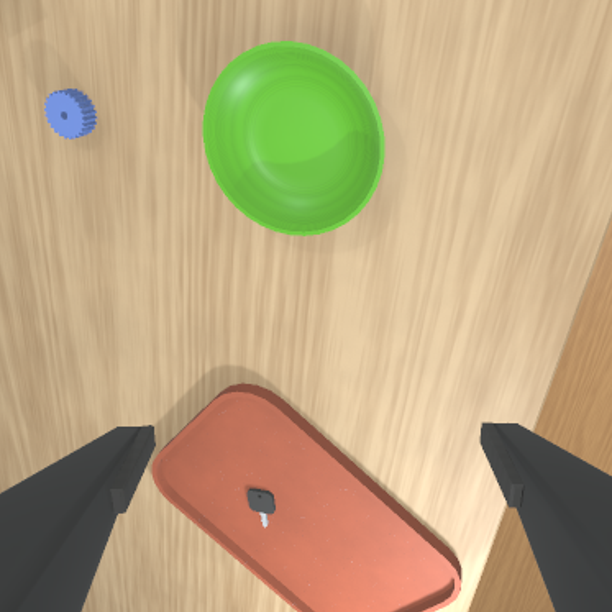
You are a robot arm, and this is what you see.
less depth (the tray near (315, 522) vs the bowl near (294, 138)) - The bowl.
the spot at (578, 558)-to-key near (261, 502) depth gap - 481 millimetres.
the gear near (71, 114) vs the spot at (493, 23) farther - The gear near (71, 114).
